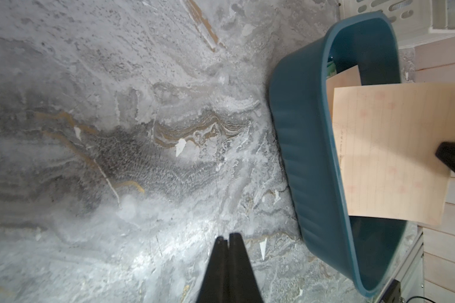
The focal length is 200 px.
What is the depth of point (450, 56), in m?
0.443
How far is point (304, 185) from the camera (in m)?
0.185
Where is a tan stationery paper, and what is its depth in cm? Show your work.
Location: (392, 121)
Edges: (393, 218), (402, 84)
Apparent span = √((402 − 393)² + (218 − 84)²) = 134 px
Real span ≈ 12.7 cm
Depth = focal length × real span / apparent span = 200 × 12.7 / 134 = 19.0 cm
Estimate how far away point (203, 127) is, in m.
0.158
